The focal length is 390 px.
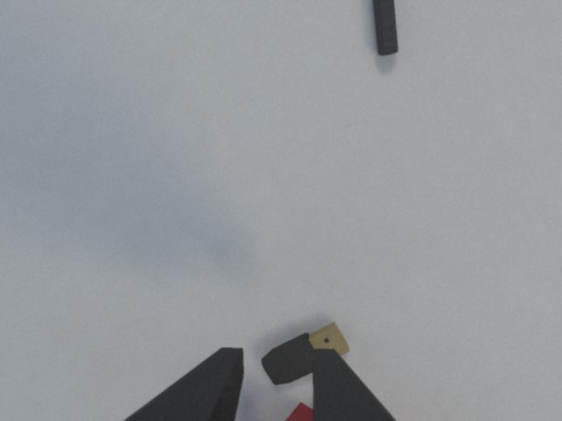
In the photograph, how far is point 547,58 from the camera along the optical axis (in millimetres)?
130

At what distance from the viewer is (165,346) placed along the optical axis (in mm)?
167

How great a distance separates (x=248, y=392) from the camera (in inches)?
6.63

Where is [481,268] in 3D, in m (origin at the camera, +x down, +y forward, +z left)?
(0.022, 0.148, -0.077)

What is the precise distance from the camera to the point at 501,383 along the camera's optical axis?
0.518 feet

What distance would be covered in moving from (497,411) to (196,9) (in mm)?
196

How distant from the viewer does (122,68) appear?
14.3cm

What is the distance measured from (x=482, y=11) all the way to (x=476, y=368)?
135 mm

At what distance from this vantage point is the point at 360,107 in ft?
0.454

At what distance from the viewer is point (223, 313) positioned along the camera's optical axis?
0.528 ft

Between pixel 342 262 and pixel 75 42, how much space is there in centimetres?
12.5

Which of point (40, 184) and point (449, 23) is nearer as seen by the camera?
point (449, 23)

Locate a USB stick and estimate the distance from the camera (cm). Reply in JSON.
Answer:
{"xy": [299, 354], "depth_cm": 15.3}

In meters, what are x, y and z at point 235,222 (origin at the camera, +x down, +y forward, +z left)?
(0.005, 0.152, 0.017)

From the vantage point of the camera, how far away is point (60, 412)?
17.8cm

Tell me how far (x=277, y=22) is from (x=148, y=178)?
0.073 meters
